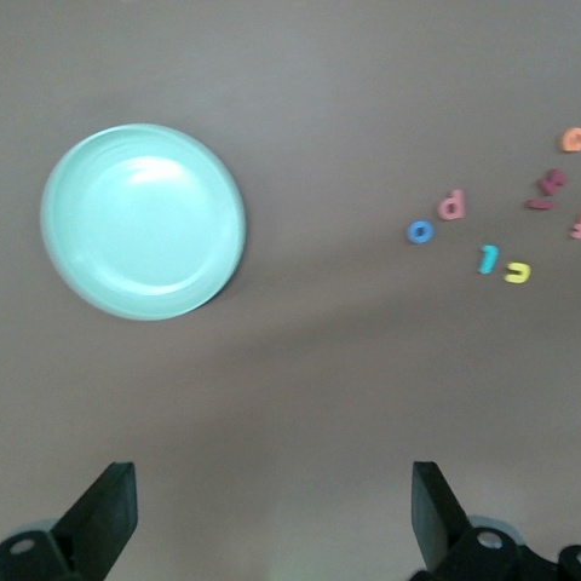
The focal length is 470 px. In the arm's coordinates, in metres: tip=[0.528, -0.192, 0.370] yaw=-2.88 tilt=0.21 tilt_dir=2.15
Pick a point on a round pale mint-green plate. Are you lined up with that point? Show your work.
Round pale mint-green plate: pixel (143, 223)
Where the gripper would land: (272, 257)
Offset right in the image ≈ -0.137 m
Offset up in the image ≈ 0.043 m
Image right, in the arm's axes = (cos(yaw), sin(yaw)) = (cos(-2.88), sin(-2.88)) = (-0.966, -0.259)
Image up, in the arm's axes = (-sin(yaw), cos(yaw)) = (0.259, -0.966)
Move = offset right * image right + offset up * image up = -0.137 * (-0.966, -0.259) + 0.043 * (0.259, -0.966) = (0.143, -0.006) m
Goal = tip + move = (0.528, -0.192) + (0.143, -0.006) = (0.671, -0.198) m
Distance to move = sqrt(0.143^2 + (-0.006)^2) = 0.143 m
Lined up (within 0.02 m)? 0.143 >= 0.02, so no
